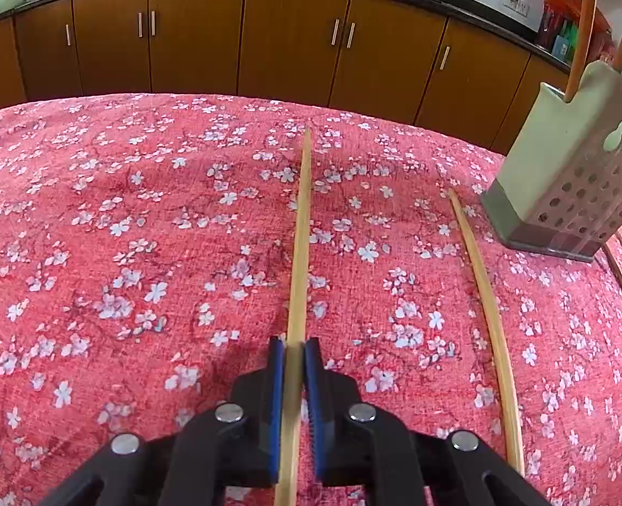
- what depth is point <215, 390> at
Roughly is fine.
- 4 in
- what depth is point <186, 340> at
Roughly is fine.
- 5 in
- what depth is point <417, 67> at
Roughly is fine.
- 46 in
